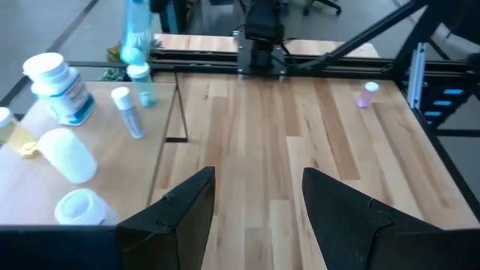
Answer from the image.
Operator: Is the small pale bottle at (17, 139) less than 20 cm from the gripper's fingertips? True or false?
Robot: false
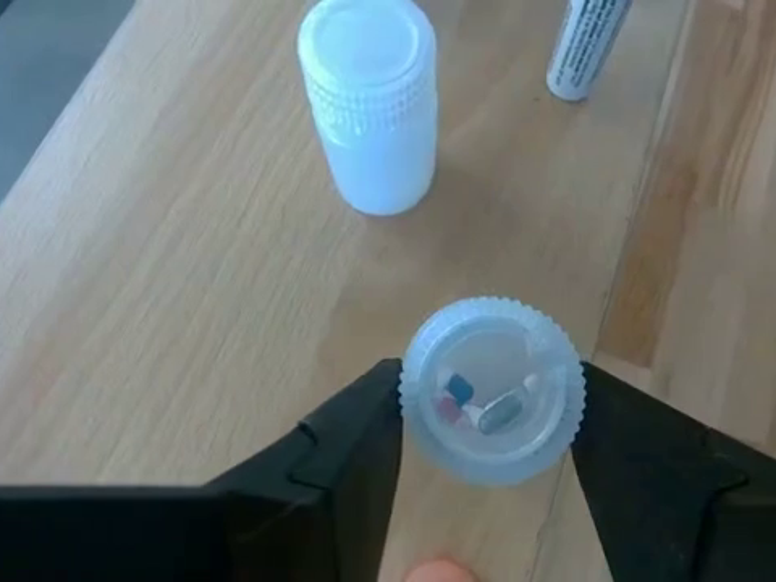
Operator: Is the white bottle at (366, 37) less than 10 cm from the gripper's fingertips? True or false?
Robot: true
